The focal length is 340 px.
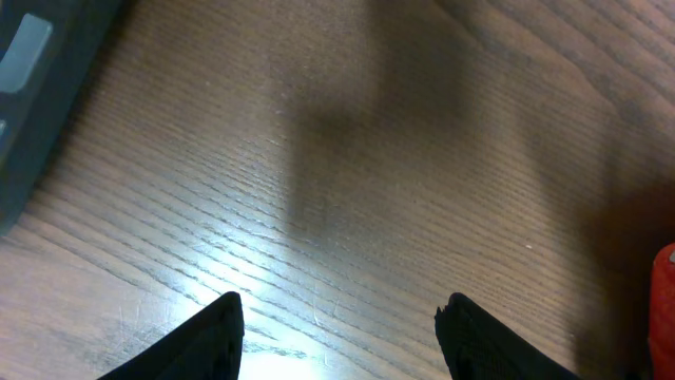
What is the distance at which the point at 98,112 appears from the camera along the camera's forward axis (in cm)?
16.2

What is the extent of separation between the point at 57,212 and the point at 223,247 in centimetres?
8.1

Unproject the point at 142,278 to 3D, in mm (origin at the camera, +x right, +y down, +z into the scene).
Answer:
(-99, 44, 170)

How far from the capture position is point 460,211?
7.10 inches

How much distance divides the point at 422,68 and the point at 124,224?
0.167 metres

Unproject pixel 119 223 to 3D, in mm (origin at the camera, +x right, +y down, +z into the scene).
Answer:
(-108, 16, 167)

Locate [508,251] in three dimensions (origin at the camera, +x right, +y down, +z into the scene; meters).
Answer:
(0.092, 0.033, 0.184)

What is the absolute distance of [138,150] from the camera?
0.541ft

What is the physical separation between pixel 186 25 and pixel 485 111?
15.4cm

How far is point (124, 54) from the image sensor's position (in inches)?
6.33

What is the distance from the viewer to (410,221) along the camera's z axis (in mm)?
179

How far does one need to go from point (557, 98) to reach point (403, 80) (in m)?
0.083

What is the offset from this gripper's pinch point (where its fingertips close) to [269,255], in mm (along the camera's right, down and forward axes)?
(-35, 0, 79)

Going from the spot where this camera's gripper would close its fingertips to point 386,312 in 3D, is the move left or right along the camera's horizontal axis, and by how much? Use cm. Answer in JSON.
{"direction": "right", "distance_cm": 2.6}

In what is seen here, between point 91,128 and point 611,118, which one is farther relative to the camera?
point 611,118

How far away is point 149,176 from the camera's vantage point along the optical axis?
0.546 ft

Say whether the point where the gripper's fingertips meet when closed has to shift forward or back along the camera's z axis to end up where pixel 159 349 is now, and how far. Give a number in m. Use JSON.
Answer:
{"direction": "back", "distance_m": 0.033}

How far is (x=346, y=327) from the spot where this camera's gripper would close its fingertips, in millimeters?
94

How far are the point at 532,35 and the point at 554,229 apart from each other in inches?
4.07

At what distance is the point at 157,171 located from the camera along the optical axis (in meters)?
0.167

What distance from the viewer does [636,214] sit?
0.188 m

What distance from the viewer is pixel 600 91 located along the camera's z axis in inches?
7.12

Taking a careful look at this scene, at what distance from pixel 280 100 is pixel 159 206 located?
0.259ft
